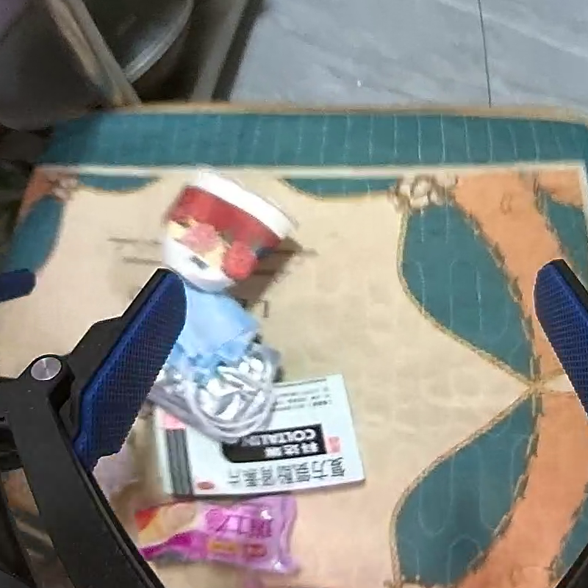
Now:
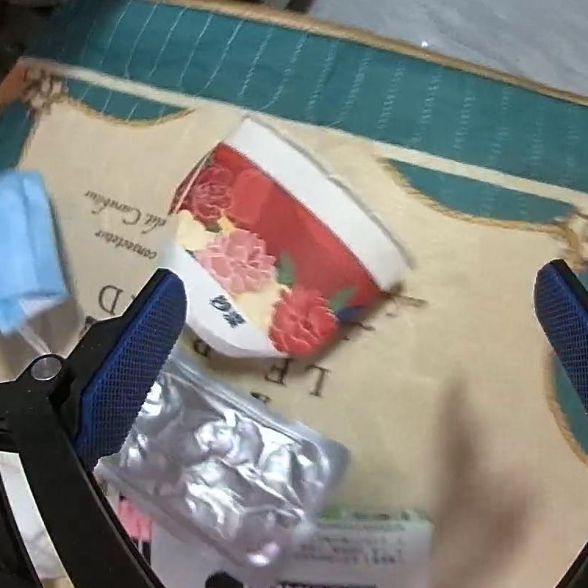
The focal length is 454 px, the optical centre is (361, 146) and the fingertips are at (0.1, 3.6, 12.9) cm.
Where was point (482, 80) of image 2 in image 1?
[332, 115]
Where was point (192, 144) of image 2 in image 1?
[167, 195]
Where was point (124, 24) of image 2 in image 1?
[107, 132]
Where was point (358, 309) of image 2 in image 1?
[280, 263]
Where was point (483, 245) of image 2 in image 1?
[347, 213]
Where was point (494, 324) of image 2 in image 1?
[362, 256]
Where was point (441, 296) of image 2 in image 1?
[326, 247]
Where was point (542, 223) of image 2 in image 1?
[381, 193]
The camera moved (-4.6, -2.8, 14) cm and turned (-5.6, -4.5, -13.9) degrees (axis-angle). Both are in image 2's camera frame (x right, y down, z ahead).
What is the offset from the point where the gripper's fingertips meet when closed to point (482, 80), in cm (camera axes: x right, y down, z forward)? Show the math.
Same point in image 1: (332, 115)
Lens distortion: small
Corrected for the turn = (332, 115) rotated by (5.6, 4.5, 13.9) degrees = (381, 69)
Shift in x = 381 - 482 = -101 px
Pixels from centre = 381 - 361 = 20 px
Depth = (focal length · move right - pixels from centre · move ahead) / shift = (454 · (-4.6) - 20 · 14) / (-101) = (-2088.4 - 280) / (-101) = -2368.4 / (-101) = 23.4 cm
Right of the camera ≈ 6.5 cm
Down from the camera ≈ -3.5 cm
From the fingertips = (right, down, depth) - fingertips = (6.5, -3.5, 23.4) - (0.1, 3.6, 12.9) = (6.4, -7.1, 10.5) cm
Between the fingers? no
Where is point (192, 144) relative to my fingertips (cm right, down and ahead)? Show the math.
Same point in image 1: (167, 195)
Lens distortion: noticeable, but triangulation still works here
Corrected for the turn = (167, 195) rotated by (5.6, 4.5, 13.9) degrees = (207, 108)
Shift in y = 108 - 144 = -36 px
Pixels from centre = 108 - 146 = -38 px
Depth = (focal length · move down - pixels from centre · move ahead) / shift = (454 · (-2.8) - (-38) · 14) / (-36) = (-1271.2 - (-532)) / (-36) = -739.2 / (-36) = 20.5 cm
Right of the camera ≈ -8.0 cm
Down from the camera ≈ -0.1 cm
From the fingertips = (right, down, depth) - fingertips = (-8.0, -0.1, 20.5) - (0.1, 3.6, 12.9) = (-8.1, -3.7, 7.6) cm
Between the fingers? no
